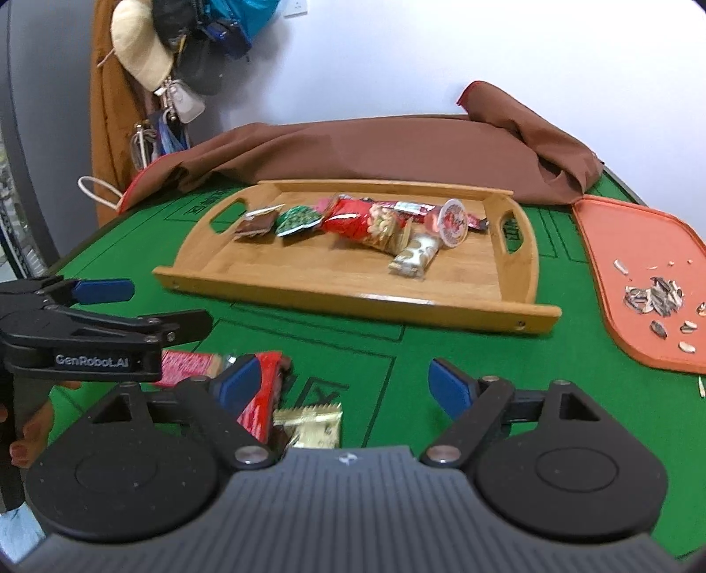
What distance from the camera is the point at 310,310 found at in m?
0.277

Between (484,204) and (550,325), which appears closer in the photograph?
(550,325)

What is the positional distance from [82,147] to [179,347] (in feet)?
3.566

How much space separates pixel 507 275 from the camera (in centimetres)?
26.9

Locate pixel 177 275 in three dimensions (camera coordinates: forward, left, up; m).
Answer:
(0.292, 0.167, 0.006)

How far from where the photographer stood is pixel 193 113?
754 millimetres

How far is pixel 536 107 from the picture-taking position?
73.2 cm

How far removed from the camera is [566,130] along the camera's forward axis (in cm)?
73.0

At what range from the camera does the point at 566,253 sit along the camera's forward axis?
1.048 feet

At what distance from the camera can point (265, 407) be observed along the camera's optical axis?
0.602ft

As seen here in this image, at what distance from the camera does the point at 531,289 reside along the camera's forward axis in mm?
229

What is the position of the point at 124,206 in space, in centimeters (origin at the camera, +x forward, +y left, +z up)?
(52.8, 44.1, 14.7)

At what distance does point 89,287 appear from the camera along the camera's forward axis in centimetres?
19.4

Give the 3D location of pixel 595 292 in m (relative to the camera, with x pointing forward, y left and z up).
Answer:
(0.262, -0.247, -0.011)

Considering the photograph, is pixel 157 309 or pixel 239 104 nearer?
pixel 157 309

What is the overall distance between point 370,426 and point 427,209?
259mm

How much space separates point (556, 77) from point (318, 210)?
840 mm

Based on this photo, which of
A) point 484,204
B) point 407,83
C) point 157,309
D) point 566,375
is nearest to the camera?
point 566,375

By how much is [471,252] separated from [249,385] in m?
0.264

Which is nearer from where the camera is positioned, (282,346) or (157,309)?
(282,346)

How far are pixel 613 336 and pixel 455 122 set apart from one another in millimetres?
470

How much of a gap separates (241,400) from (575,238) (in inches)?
16.28

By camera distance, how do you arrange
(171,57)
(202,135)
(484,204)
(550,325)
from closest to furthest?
1. (550,325)
2. (484,204)
3. (171,57)
4. (202,135)
